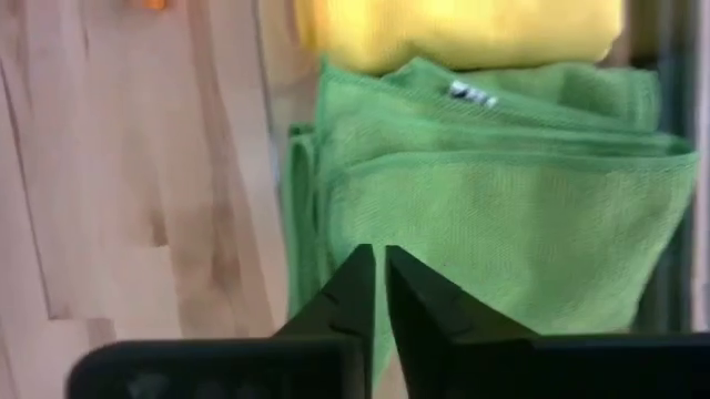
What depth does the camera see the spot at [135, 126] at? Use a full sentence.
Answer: The range from the camera to the spot at [135, 126] is 215mm.
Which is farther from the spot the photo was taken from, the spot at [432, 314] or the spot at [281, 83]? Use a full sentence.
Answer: From the camera's viewpoint, the farther of the spot at [432, 314] and the spot at [281, 83] is the spot at [281, 83].
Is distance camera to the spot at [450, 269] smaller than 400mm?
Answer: Yes
